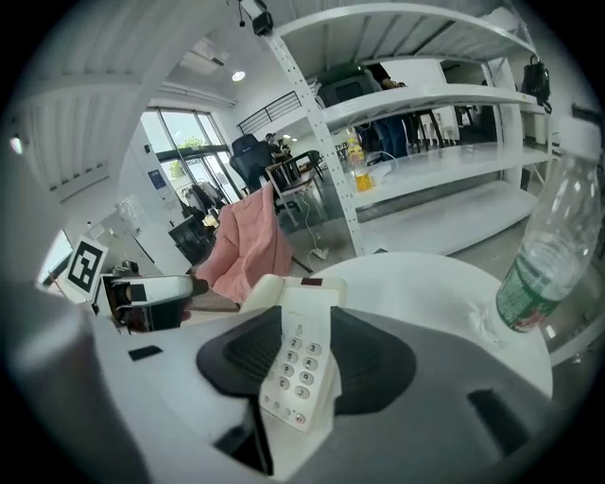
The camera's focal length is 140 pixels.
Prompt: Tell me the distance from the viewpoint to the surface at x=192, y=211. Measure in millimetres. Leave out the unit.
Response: 2877

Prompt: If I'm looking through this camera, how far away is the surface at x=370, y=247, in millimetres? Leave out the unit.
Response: 981

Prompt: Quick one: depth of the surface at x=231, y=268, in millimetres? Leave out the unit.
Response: 1095

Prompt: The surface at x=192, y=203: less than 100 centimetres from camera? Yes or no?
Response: no

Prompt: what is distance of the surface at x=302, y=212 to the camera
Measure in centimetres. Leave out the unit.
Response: 180.4

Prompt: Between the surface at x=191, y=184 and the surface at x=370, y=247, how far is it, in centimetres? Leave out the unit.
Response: 429.1

